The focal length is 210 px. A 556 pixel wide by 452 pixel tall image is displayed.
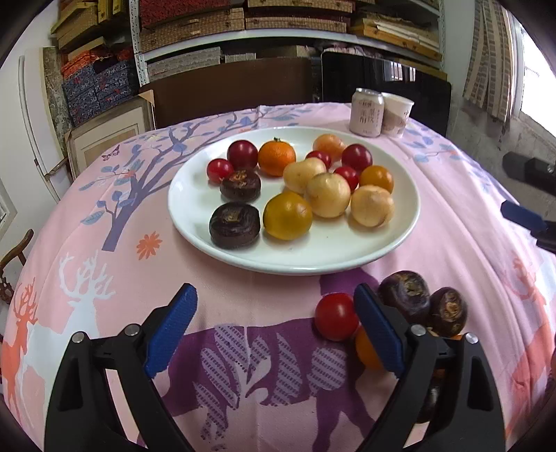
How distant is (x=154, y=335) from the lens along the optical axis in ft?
0.221

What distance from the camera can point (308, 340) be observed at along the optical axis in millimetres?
125

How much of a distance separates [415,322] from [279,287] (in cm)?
10.2

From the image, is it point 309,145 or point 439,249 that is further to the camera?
point 309,145

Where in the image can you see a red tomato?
(335,316)

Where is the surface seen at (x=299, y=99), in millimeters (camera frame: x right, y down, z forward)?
(129, -674, 967)

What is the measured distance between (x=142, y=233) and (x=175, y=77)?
1.024 metres

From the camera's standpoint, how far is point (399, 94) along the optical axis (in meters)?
1.041

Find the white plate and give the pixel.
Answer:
(195, 223)

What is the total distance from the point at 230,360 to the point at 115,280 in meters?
0.134

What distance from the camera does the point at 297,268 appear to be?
0.396 ft

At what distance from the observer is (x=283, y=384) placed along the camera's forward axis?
0.345ft

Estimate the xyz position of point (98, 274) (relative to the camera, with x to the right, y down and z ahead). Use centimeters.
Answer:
(-18.2, 4.7, 16.1)

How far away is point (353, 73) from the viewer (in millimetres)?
817

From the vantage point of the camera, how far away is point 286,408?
9.4cm

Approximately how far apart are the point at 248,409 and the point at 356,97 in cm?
45.1

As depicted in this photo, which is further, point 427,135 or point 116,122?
point 116,122

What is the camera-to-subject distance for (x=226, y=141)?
27.5cm

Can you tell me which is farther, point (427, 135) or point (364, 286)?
point (427, 135)
